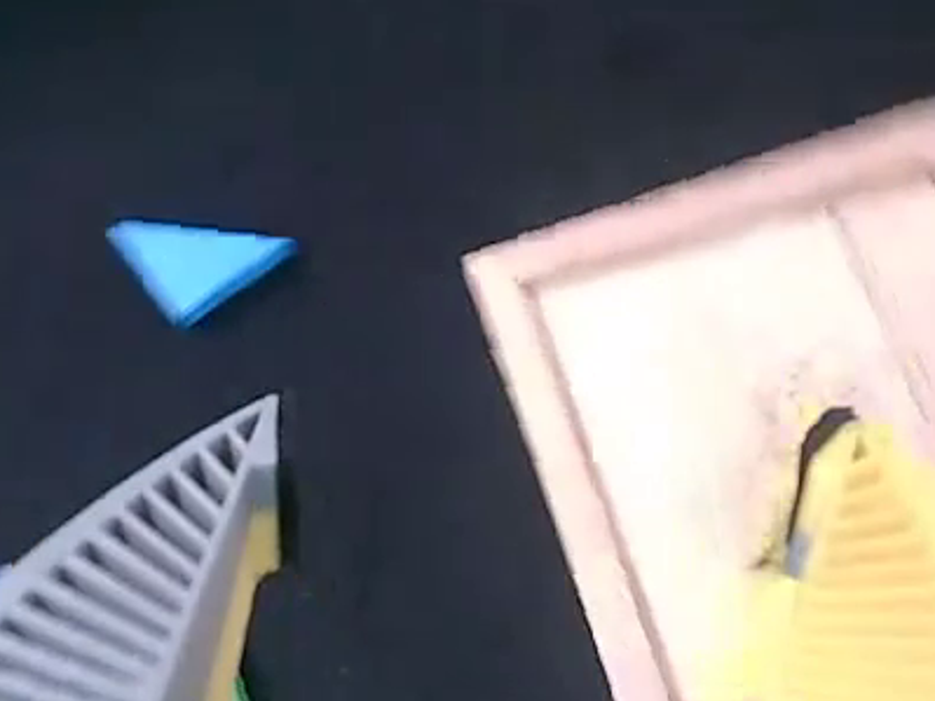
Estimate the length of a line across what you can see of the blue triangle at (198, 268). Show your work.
True size ≈ 2.6 cm
Edges: (191, 326), (203, 228)
Apparent size = √((203 − 191)² + (326 − 228)²) = 99 px
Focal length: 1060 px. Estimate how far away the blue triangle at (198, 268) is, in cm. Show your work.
Depth = focal length × true size ÷ apparent size = 1060 × 2.6 ÷ 99 = 27.8 cm
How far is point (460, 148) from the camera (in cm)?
28.2
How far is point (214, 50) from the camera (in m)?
0.307
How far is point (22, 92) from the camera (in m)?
0.313
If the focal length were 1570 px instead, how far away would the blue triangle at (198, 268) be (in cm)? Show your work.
Depth = focal length × true size ÷ apparent size = 1570 × 2.6 ÷ 99 = 41.2 cm
